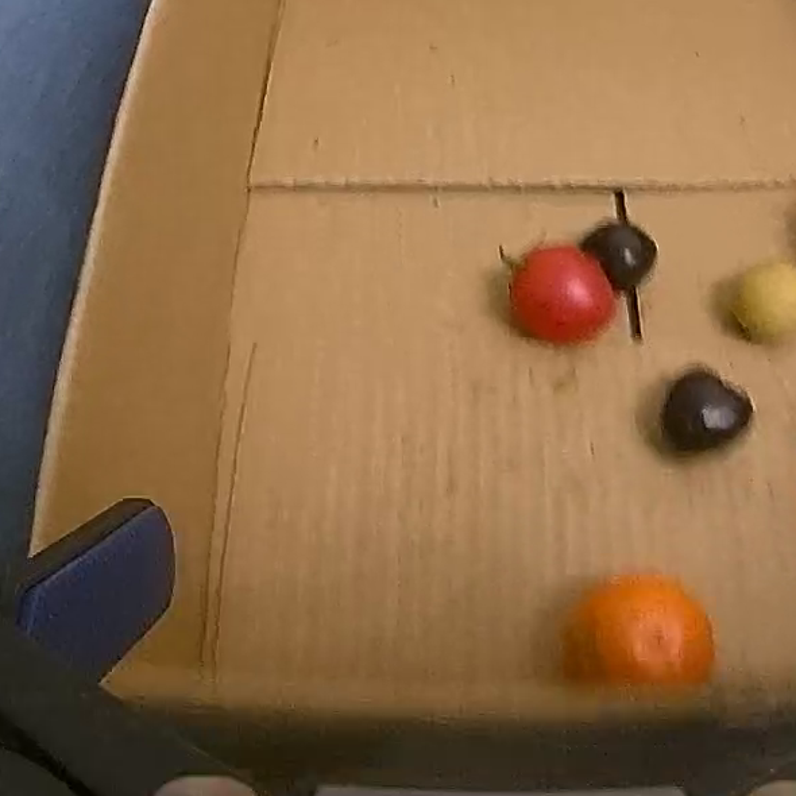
What's the z-distance of the small red fruit at pixel <559, 288> from the camera, in inches? A rough figure will do. 12
Is the small red fruit at pixel <559, 288>'s width under 0.57 in? Reply YES or NO. NO
Guess how far the brown cardboard box is from the lens. I need it in inches. A rough figure will do. 16
